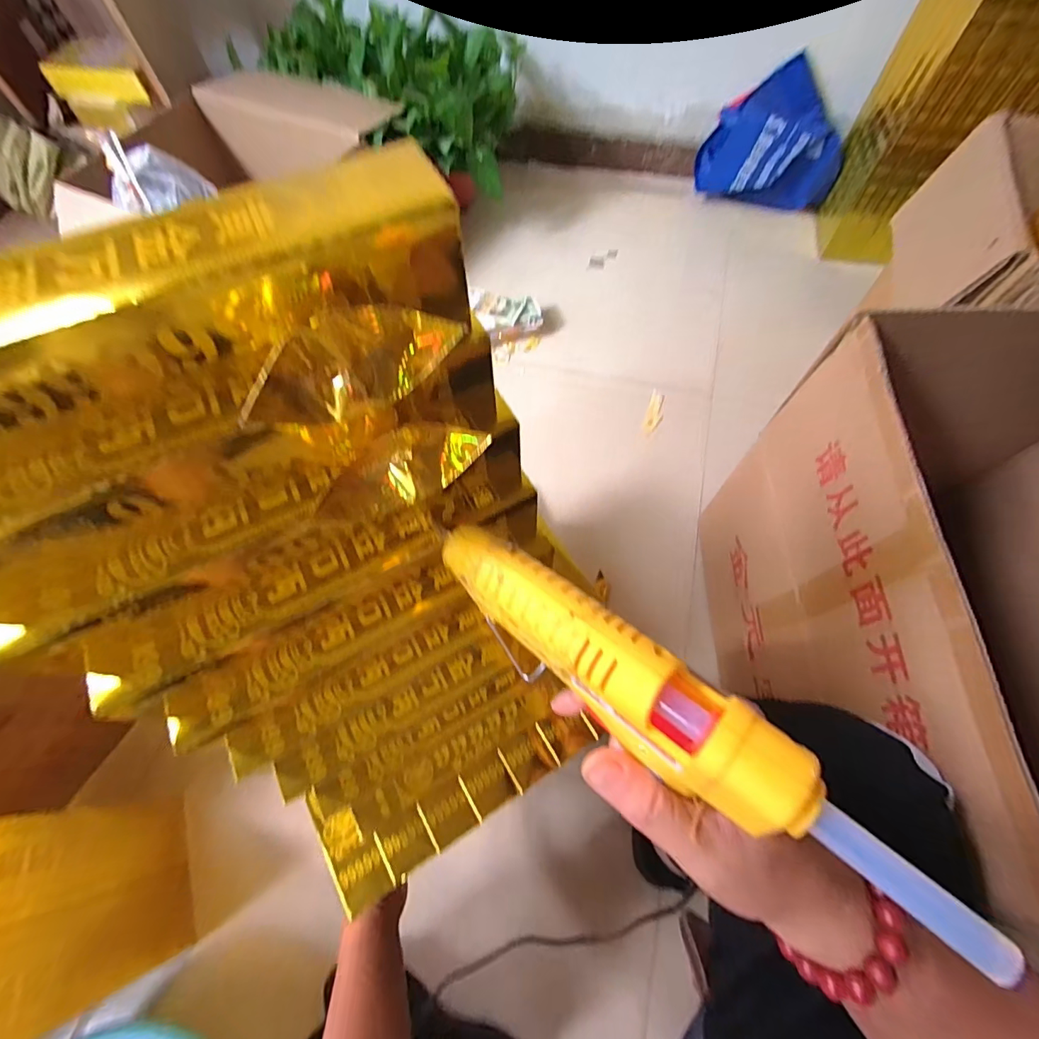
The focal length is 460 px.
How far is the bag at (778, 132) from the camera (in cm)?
116.1
